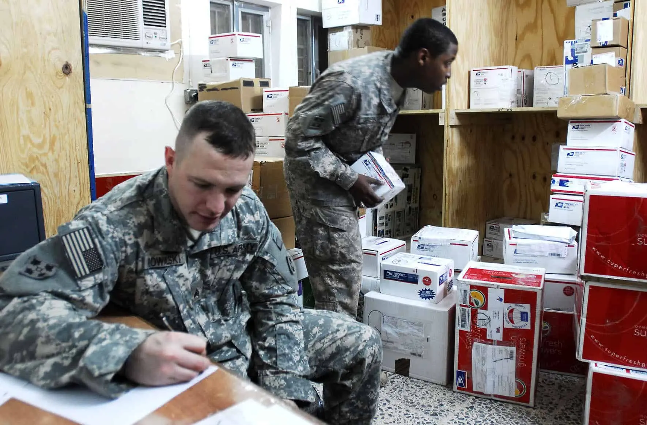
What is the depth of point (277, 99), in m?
2.998
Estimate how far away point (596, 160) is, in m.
2.504
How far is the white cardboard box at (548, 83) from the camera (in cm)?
309.2
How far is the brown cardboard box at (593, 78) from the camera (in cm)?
237.5
